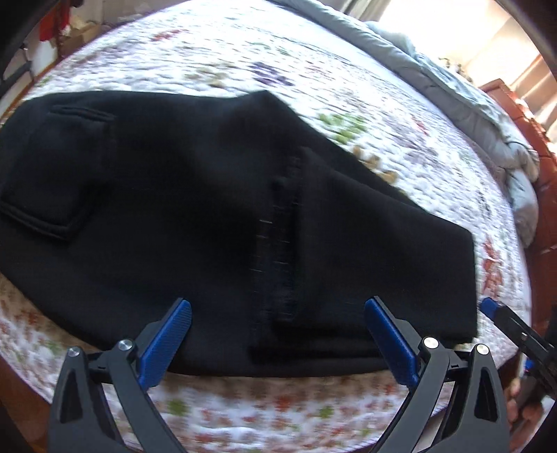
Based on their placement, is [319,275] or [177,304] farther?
[319,275]

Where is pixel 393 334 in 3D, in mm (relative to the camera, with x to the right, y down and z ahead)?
(51, 43, 77)

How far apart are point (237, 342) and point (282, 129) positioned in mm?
157

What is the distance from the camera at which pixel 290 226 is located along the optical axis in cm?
13.6

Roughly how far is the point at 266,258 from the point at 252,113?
0.113m

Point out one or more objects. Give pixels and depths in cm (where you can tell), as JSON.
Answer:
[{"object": "back pocket", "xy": [52, 174]}, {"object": "grey duvet", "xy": [470, 94]}, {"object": "quilted bed", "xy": [279, 52], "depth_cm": 30.4}]

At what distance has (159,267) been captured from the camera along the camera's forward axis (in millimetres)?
114

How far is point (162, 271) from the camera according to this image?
114 millimetres

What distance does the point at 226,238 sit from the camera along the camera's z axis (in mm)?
129

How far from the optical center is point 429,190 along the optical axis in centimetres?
26.2

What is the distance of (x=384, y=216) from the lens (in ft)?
0.495

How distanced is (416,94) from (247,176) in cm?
85.9

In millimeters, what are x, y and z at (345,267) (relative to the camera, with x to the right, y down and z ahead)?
(46, 21, 140)

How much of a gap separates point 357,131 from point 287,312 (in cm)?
24.7

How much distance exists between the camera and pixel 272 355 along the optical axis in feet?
0.384

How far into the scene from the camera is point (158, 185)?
120 mm

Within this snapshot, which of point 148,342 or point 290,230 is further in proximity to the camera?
point 290,230

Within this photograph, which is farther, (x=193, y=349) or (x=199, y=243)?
(x=199, y=243)
